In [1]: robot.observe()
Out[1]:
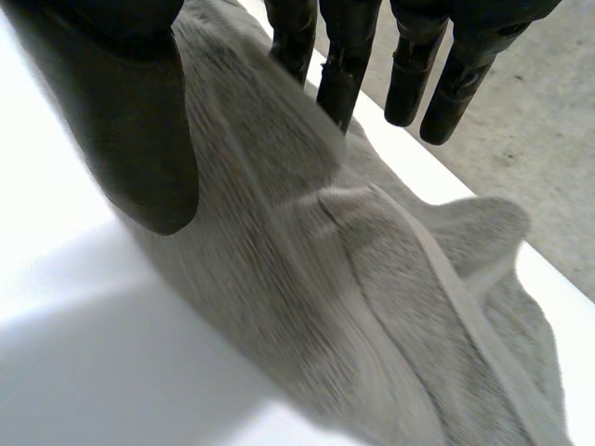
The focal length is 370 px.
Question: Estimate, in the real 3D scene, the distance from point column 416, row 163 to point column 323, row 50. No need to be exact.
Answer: Straight line: 13 in.

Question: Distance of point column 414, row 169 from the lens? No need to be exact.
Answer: Approximately 22 in.

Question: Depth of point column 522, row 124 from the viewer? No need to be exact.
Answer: About 22 in from the camera.

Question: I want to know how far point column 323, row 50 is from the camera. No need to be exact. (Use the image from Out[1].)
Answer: Estimated at 29 in.

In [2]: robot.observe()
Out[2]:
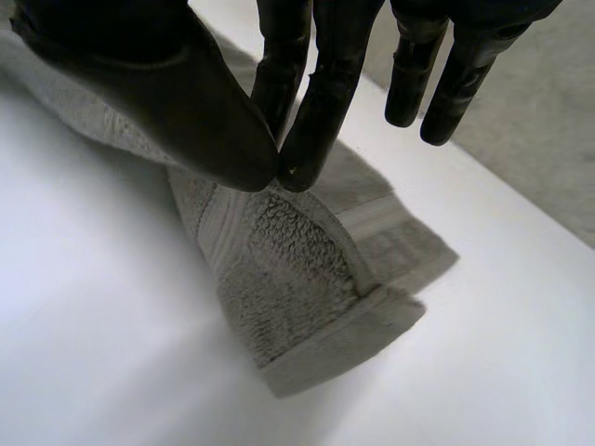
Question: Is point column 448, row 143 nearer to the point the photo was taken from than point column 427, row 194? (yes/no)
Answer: no

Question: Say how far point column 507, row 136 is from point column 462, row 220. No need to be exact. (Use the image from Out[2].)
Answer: It comes to 9 in.

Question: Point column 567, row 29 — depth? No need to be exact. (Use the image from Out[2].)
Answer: Somewhere near 21 in.

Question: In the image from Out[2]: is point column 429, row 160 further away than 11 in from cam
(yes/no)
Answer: yes

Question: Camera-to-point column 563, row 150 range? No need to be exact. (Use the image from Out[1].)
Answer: Approximately 21 in.

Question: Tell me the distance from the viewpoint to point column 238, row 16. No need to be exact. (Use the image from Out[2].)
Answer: I'd estimate 28 in.

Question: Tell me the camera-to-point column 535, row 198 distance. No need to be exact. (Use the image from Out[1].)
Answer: Depth: 22 in.

